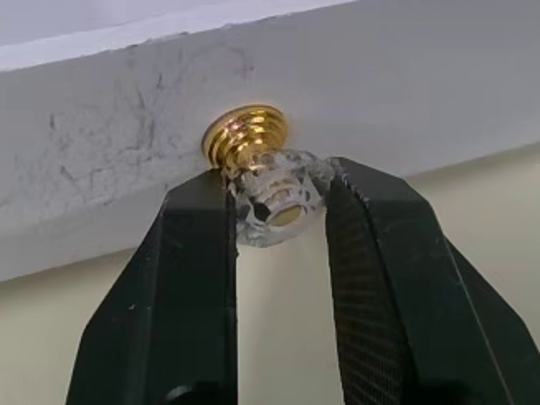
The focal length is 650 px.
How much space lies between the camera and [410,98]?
0.104 meters

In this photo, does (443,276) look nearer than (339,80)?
Yes

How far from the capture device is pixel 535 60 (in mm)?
109

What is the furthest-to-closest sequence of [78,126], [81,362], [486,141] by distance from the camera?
[486,141]
[78,126]
[81,362]

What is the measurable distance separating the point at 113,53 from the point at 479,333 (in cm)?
5.1

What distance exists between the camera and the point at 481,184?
0.459 ft

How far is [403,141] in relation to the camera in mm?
114

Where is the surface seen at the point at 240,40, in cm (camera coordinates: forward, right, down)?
(8.2, -0.4, -2.1)

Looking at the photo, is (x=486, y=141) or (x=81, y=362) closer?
(x=81, y=362)

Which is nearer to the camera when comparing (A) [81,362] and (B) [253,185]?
(A) [81,362]

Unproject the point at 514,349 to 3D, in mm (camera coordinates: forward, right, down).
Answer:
(65, 23, 14)

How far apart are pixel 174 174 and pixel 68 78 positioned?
0.026m

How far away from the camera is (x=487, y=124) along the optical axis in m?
0.121

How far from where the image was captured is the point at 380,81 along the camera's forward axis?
98mm

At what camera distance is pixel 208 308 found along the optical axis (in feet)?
0.214

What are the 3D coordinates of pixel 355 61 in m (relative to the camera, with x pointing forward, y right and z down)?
(0.093, 0.012, -0.020)

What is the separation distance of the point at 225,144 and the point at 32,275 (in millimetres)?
48

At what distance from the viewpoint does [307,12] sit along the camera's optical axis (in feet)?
0.269

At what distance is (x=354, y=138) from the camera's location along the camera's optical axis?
0.351 ft

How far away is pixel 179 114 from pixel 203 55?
0.036 ft

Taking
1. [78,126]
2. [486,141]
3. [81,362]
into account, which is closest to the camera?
[81,362]

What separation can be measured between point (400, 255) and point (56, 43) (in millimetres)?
48

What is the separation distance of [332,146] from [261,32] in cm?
3.0
